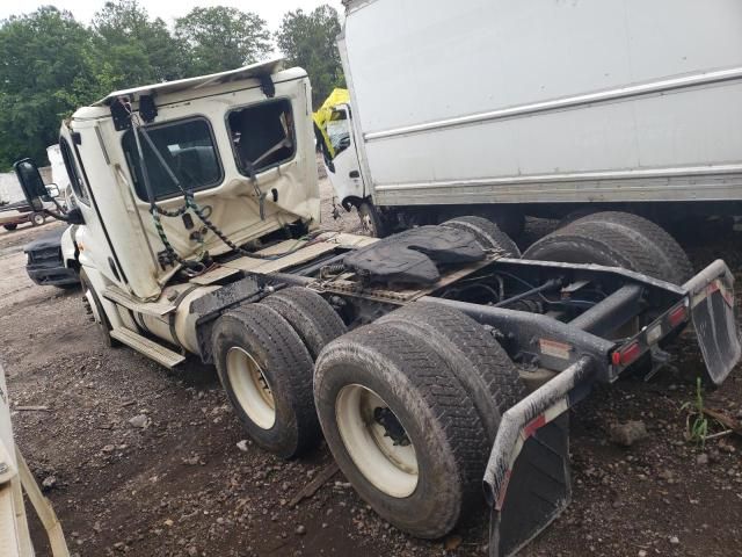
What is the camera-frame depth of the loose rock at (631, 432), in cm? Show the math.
Opposite edges: (610, 433), (648, 433)
Actual size across the view ~ 20.5 cm
Size in pixels = 648 - 610 = 38 px
Focal length ~ 580 px
Distance from the camera = focal length * actual size / size in pixels = 580 * 20.5 / 38 = 312.9 cm
